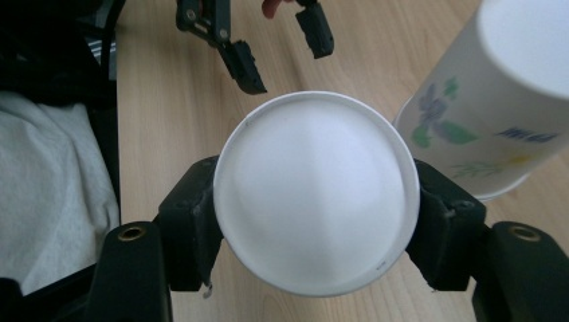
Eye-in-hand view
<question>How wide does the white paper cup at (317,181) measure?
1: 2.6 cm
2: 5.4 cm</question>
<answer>2: 5.4 cm</answer>
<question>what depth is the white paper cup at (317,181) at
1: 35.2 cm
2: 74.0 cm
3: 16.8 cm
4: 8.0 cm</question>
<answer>4: 8.0 cm</answer>
